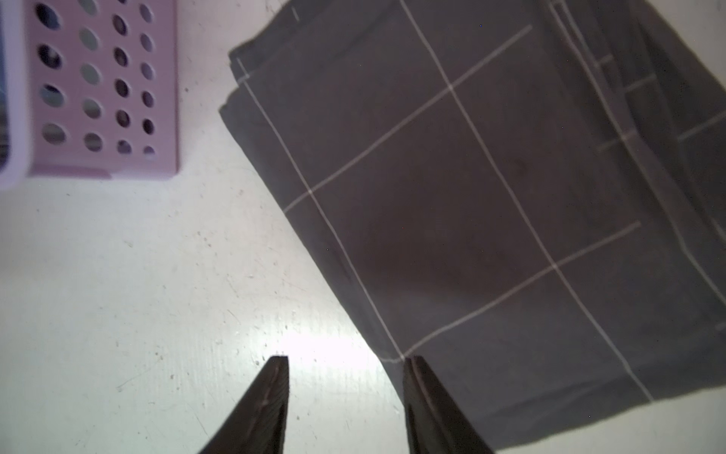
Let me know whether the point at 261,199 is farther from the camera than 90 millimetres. Yes.
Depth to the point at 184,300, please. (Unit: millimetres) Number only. 187
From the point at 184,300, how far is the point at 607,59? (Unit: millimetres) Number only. 276
